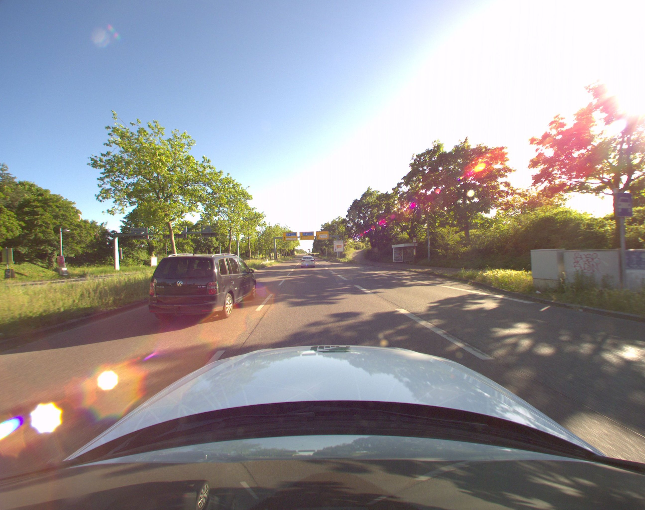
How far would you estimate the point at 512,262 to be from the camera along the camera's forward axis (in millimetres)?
14812

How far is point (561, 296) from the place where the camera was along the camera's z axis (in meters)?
6.83

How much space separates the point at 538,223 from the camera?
48.8 ft

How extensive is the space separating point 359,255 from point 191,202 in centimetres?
3604

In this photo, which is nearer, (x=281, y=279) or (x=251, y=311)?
(x=251, y=311)

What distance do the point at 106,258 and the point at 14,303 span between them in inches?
2203

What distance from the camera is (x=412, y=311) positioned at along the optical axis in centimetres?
625

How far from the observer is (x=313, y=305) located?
281 inches

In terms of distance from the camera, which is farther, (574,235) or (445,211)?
(445,211)

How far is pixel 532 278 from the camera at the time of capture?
8434mm

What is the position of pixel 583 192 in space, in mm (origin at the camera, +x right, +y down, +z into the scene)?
(15061, -3530, 14164)

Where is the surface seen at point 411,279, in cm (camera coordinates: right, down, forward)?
(489, 147, 1400)

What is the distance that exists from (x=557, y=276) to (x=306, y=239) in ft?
169

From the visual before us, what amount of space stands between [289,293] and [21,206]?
4369cm

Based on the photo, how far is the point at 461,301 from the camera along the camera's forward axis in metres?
7.16

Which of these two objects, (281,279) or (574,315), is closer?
(574,315)

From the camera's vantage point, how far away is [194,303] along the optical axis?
4.88 metres

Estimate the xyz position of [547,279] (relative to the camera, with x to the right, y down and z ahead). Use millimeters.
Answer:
(7282, 842, 7972)

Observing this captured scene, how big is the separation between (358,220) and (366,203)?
3446mm

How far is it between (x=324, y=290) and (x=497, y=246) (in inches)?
577

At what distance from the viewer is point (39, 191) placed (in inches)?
1503

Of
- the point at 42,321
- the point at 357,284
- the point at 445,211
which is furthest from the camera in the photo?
the point at 445,211

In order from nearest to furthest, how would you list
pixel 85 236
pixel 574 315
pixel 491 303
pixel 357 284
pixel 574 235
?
pixel 574 315, pixel 491 303, pixel 357 284, pixel 574 235, pixel 85 236
